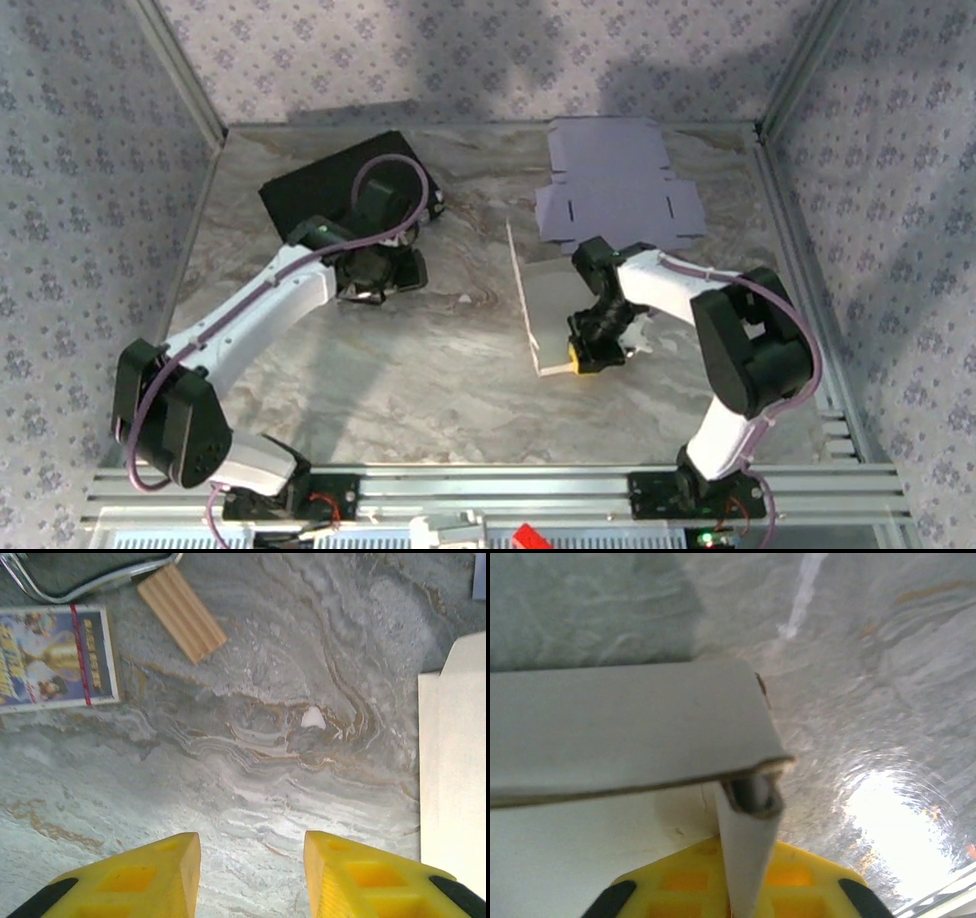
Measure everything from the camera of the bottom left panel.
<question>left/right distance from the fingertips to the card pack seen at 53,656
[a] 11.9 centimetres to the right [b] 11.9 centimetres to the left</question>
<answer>[b] 11.9 centimetres to the left</answer>
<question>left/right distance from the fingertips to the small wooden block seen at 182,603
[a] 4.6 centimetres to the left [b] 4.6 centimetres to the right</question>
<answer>[a] 4.6 centimetres to the left</answer>
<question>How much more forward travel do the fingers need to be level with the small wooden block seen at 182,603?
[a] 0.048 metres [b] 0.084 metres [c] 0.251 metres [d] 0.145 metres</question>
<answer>[d] 0.145 metres</answer>
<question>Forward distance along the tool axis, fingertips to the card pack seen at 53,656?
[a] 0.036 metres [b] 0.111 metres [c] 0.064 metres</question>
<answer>[b] 0.111 metres</answer>
